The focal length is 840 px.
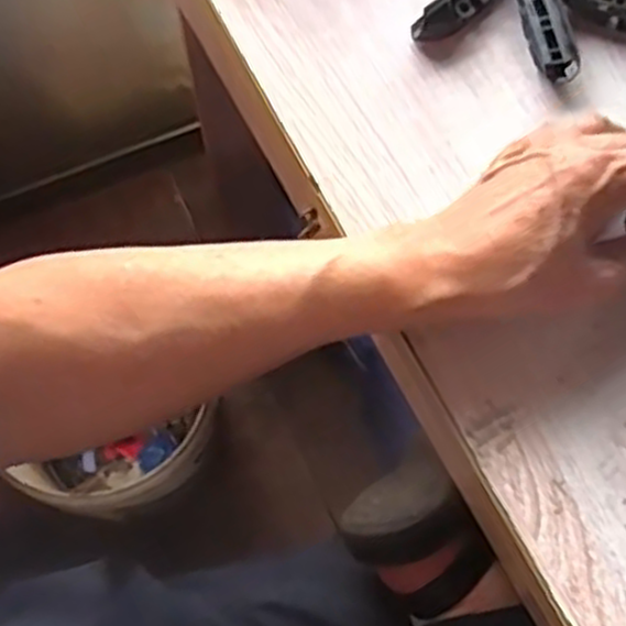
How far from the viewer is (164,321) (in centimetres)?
37.0

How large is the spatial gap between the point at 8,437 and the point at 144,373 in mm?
65

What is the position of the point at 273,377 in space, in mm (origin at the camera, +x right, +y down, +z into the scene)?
(-57, 96, 1231)

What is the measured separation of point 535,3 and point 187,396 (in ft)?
0.961

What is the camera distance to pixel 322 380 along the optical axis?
122.4cm

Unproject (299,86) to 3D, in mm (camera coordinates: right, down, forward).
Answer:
(-7, -124, 473)

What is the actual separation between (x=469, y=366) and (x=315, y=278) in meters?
0.095

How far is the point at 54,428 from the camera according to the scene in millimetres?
382

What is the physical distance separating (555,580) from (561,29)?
11.67 inches

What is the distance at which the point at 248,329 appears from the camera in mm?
376

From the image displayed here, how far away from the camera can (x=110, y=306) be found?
0.367 metres

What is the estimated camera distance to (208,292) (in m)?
0.374

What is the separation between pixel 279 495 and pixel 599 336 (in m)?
0.871

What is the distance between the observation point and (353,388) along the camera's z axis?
121.8 cm

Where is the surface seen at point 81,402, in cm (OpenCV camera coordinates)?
(-10.1, 3.9, 37.4)

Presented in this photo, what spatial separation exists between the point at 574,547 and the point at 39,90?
3.525 ft

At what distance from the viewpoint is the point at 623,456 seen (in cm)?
39.9

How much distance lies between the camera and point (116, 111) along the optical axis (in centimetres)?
124.6
